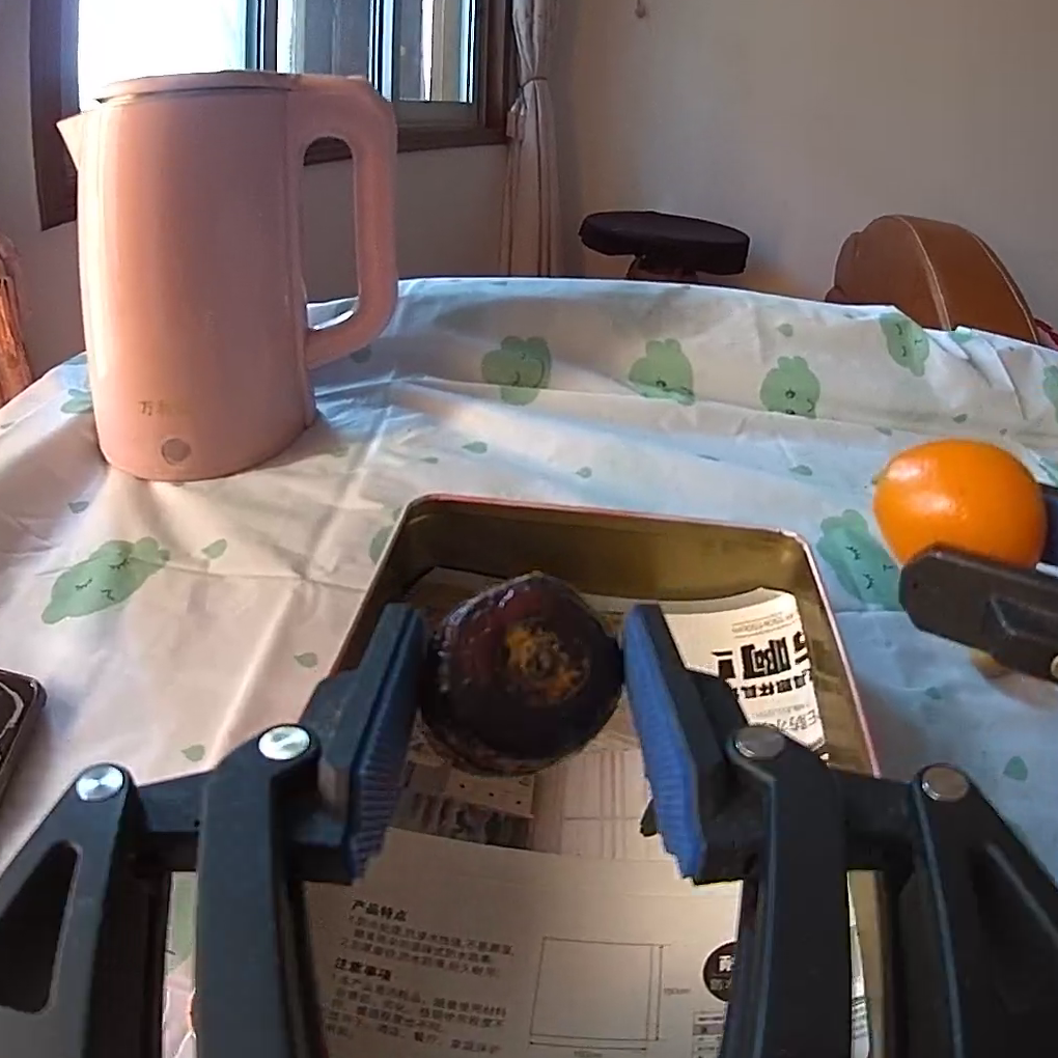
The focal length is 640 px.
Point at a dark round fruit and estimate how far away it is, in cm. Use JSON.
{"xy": [520, 686], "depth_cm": 10.6}
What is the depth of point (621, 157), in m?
2.358
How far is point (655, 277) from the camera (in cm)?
206.3
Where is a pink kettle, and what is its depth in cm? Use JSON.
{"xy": [203, 354], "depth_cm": 29.4}
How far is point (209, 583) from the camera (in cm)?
24.7
